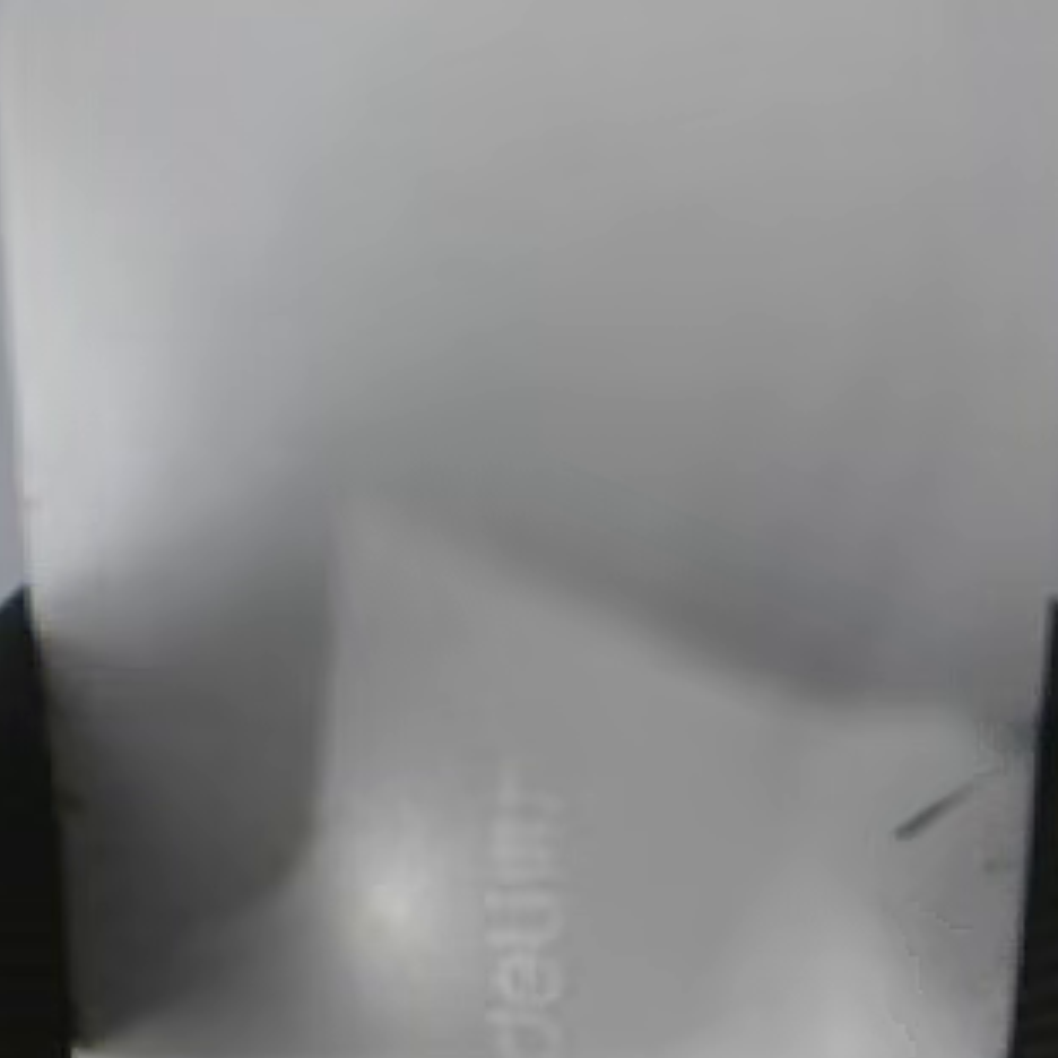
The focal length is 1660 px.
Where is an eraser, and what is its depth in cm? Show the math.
Pixel: (534, 330)
Edge pixels: (22, 496), (1056, 496)
Span in the image = 1056 - 22 = 1034 px
True span ≈ 6.1 cm
Depth = focal length · true span / span in the image = 1660 · 6.1 / 1034 = 9.8 cm
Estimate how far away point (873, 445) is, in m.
0.10
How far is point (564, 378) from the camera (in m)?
0.10
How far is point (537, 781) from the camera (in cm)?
10.1
